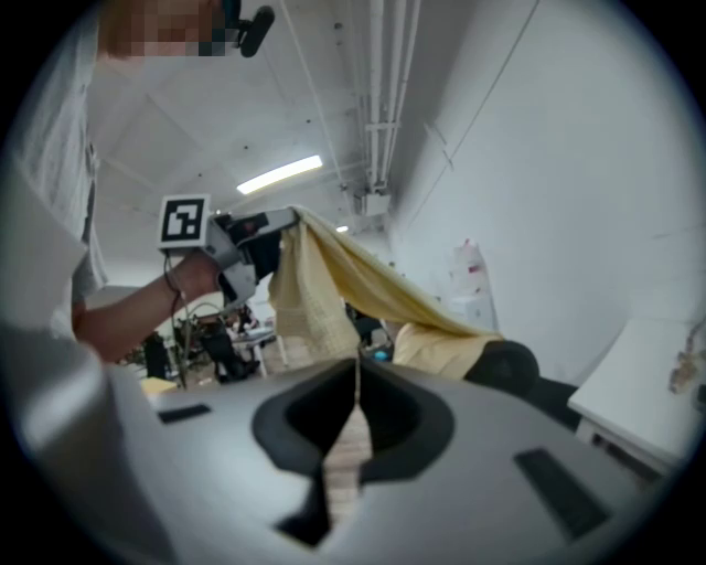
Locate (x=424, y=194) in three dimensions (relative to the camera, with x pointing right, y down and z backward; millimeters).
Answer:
(923, -1180, -2068)

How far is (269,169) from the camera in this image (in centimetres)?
250.9

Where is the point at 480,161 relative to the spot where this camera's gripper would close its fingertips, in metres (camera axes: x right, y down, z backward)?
(0.932, -0.944, -0.817)

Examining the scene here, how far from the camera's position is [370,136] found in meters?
1.899

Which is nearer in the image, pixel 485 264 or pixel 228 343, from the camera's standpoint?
pixel 485 264

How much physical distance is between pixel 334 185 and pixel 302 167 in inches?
62.86

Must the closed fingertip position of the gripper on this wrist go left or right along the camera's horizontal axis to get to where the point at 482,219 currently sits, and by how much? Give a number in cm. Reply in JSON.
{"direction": "right", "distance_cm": 103.6}

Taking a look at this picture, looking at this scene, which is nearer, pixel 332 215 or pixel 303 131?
pixel 303 131

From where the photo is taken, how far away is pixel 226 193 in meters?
2.685

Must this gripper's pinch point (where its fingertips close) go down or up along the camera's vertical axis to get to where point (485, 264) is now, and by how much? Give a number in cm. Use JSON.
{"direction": "up", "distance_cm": 18.9}

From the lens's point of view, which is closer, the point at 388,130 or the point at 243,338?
the point at 388,130

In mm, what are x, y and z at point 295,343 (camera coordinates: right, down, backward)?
(-1719, 1763, -4259)

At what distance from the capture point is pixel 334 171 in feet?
9.287

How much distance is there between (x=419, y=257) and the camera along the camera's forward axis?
9.613 ft

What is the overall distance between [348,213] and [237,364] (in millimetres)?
4307

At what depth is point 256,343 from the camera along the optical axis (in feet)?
7.091

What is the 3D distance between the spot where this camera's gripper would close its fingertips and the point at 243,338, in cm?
315.4

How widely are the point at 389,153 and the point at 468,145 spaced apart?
1.114 m

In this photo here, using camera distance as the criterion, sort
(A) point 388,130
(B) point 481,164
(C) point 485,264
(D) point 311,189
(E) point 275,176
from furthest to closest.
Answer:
(D) point 311,189 > (E) point 275,176 > (A) point 388,130 > (C) point 485,264 > (B) point 481,164

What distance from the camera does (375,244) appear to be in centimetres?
533.8

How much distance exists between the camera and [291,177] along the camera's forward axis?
2.812 metres

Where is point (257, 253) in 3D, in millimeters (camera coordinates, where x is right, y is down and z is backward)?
(-147, -39, -222)

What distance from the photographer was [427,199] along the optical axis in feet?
6.608

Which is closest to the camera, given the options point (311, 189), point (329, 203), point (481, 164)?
point (481, 164)

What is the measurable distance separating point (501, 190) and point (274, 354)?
4.684 meters

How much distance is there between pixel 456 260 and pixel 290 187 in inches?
128.51

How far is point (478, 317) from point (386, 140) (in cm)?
209.4
